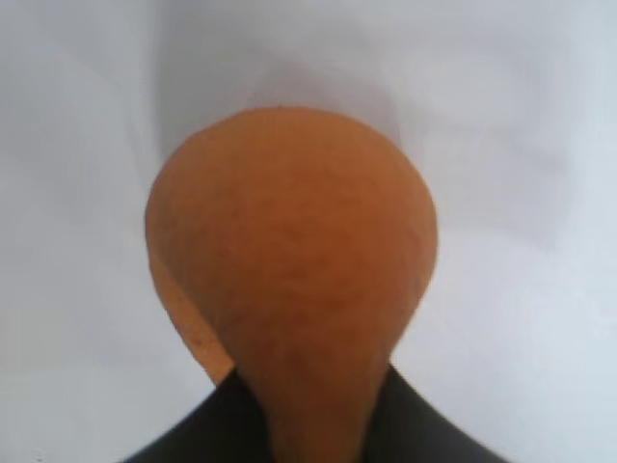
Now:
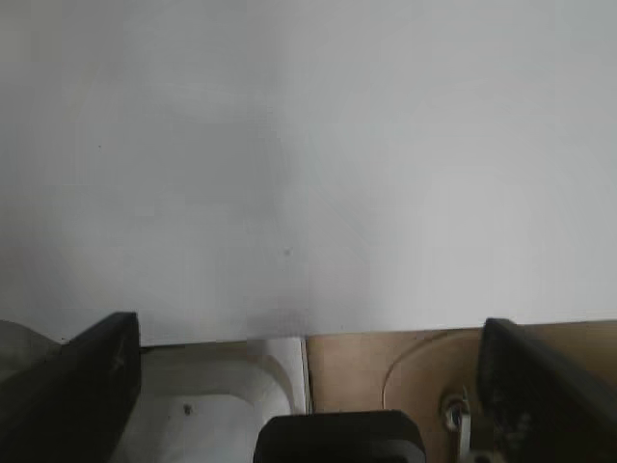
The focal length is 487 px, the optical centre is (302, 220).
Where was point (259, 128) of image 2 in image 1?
out of view
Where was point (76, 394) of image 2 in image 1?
on the gripper
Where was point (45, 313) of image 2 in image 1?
out of view
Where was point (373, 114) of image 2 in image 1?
out of view
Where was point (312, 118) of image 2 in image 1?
out of view
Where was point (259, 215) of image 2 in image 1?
out of view
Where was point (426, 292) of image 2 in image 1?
out of view
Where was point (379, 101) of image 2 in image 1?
out of view
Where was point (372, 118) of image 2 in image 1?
out of view
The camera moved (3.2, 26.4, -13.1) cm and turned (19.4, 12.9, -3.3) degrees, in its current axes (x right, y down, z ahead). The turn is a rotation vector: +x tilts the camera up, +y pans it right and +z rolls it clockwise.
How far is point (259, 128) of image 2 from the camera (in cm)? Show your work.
Match in image 1: out of view, so can't triangulate
Estimated depth ≈ 31.5 cm
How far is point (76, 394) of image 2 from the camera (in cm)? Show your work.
Match in image 1: it moves with the camera, so can't triangulate
Estimated depth ≈ 9.0 cm
